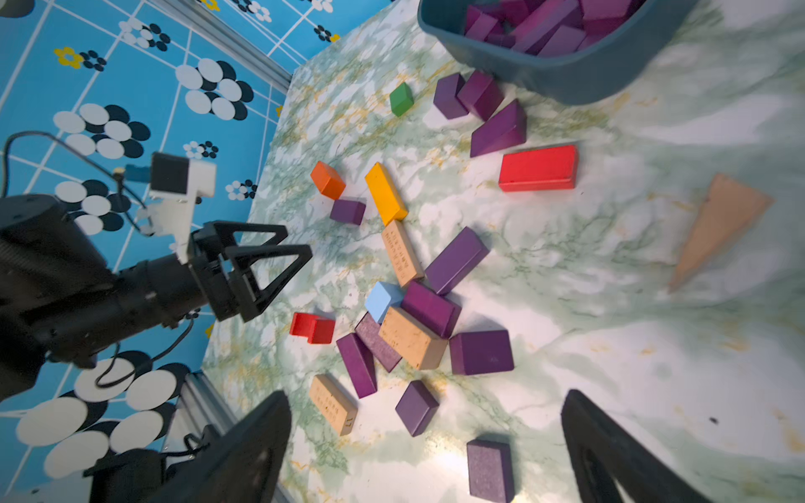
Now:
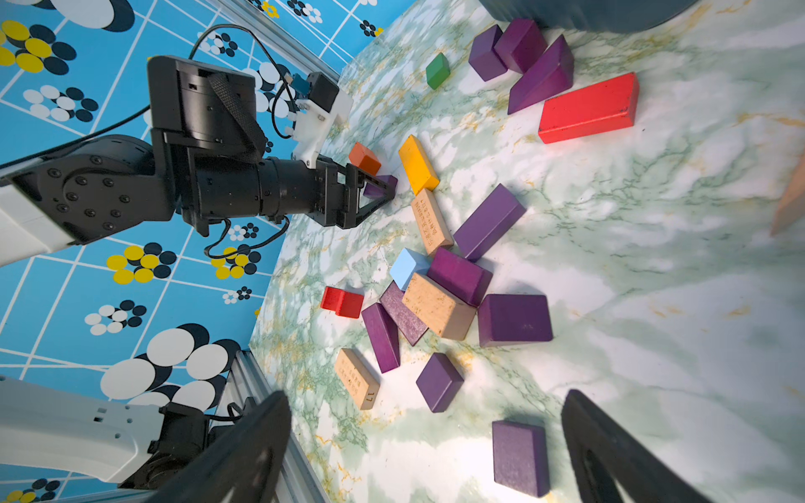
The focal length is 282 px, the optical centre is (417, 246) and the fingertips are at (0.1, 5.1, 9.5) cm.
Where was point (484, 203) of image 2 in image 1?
[452, 243]
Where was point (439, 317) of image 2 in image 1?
[416, 351]
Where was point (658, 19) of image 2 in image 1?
[592, 99]
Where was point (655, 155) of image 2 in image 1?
[590, 217]
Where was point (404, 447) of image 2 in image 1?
[385, 467]
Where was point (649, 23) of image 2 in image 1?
[584, 101]
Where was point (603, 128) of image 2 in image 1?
[551, 187]
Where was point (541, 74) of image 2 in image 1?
[499, 131]
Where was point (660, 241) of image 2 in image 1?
[594, 290]
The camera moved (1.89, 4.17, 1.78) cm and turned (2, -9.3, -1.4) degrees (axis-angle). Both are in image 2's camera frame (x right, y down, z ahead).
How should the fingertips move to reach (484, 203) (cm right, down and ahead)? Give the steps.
Same point in image 1: (452, 243)
Lens distortion: small
Without the rotation = (452, 243) rotated by (-2, 9.3, 1.4) degrees = (500, 254)
Shift in y = 254 - 203 = 51 px
Pixels from centre = 254 - 246 = 8 px
Depth = (focal length * move down - pixels from centre * move ahead) / shift = (282 * 4.17 - 8 * 1.78) / 51 = (1175.94 - 14.24) / 51 = 1161.7 / 51 = 22.8 cm
Right of the camera: about 5.4 cm
Down from the camera: about -3.3 cm
From the fingertips = (right, down, depth) - fingertips = (5.4, -3.3, 22.8) - (0.1, 5.1, 9.5) = (5.3, -8.4, 13.3) cm
Would the fingertips close on that exact spot? no
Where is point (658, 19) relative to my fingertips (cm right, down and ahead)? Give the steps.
Same point in image 1: (592, 99)
Lens distortion: small
Without the rotation = (592, 99) rotated by (-2, 9.3, 1.4) degrees = (663, 99)
Shift in y = 99 - 19 = 80 px
Pixels from centre = 99 - 246 = -147 px
Depth = (focal length * move down - pixels from centre * move ahead) / shift = (282 * 4.17 - (-147) * 1.78) / 80 = (1175.94 - (-261.66)) / 80 = 1437.6 / 80 = 18.0 cm
Right of the camera: about 15.4 cm
Down from the camera: about -13.6 cm
From the fingertips = (right, down, depth) - fingertips = (15.4, -13.6, 18.0) - (0.1, 5.1, 9.5) = (15.3, -18.7, 8.5) cm
Would the fingertips close on that exact spot? no
